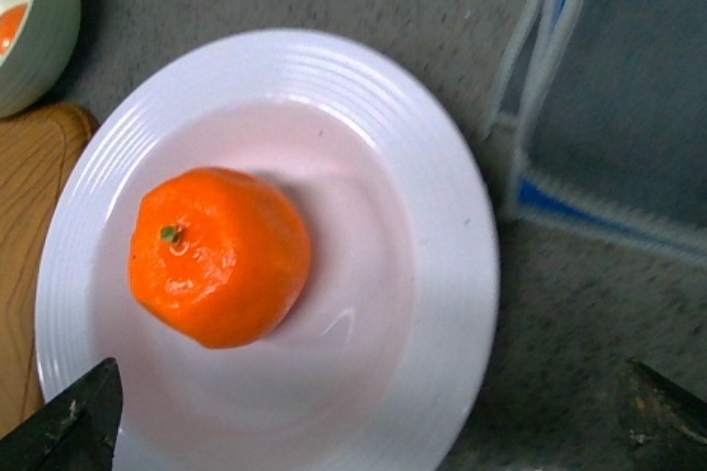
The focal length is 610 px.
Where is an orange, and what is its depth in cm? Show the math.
Location: (220, 240)
Edge pixels: (139, 207), (296, 299)
Apparent size = √((296 − 139)² + (299 − 207)²) = 182 px
Real size ≈ 7.2 cm
Depth = focal length × real size ÷ apparent size = 610 × 7.2 ÷ 182 = 24.1 cm
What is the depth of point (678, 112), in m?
0.200
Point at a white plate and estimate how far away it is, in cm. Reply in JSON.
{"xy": [267, 452], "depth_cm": 23.7}
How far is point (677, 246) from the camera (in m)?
0.201
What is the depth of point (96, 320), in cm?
28.1
